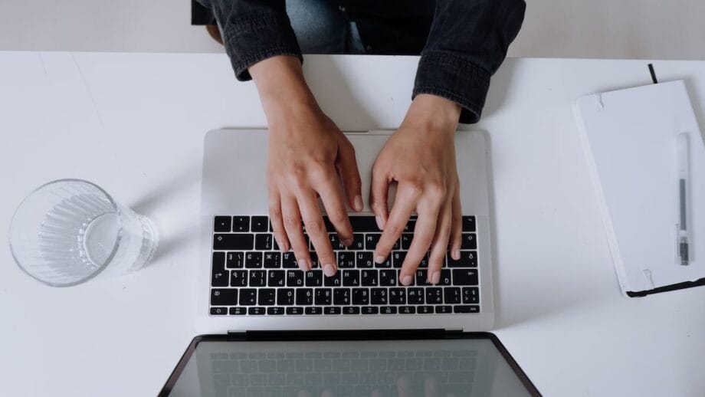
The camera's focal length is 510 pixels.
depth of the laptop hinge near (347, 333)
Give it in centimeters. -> 51 cm
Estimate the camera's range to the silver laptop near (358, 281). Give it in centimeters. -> 52 cm
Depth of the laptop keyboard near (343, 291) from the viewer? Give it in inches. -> 20 in
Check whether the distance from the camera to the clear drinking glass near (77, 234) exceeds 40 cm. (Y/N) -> Y
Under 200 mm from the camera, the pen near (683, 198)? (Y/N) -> N
